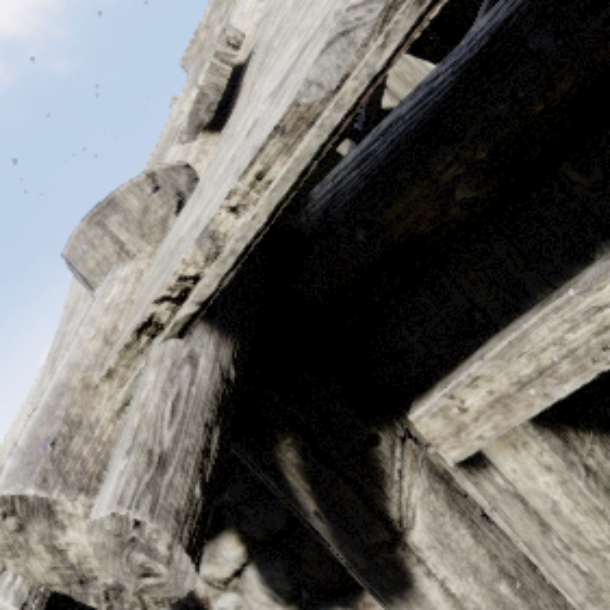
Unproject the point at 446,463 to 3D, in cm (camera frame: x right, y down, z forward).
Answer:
(50, 54, 241)

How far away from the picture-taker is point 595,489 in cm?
211

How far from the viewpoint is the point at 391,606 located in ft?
7.84

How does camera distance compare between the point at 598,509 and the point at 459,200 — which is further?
the point at 598,509

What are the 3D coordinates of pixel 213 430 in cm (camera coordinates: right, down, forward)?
(-19, 27, 160)

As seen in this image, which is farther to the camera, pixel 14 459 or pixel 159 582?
pixel 14 459

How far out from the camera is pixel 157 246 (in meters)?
2.38

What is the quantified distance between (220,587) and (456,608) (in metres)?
1.26

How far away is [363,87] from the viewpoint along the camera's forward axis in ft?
3.86

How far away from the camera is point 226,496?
288cm

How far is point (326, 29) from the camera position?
1303 mm

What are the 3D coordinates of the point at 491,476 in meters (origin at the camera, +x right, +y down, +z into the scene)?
(0.64, 0.57, 2.32)

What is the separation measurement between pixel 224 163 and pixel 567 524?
5.04 ft

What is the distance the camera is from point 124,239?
93.8 inches

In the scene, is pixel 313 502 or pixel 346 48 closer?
pixel 346 48

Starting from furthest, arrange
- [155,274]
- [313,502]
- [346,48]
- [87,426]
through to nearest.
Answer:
[313,502]
[155,274]
[87,426]
[346,48]

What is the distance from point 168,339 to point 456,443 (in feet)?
3.31

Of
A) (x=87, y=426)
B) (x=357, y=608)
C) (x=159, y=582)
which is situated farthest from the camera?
(x=357, y=608)

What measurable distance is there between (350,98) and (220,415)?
792mm

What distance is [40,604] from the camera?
8.68 feet

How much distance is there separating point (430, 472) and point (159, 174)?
1.37m

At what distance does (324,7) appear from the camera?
1482mm

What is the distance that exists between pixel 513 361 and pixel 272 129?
1053 mm
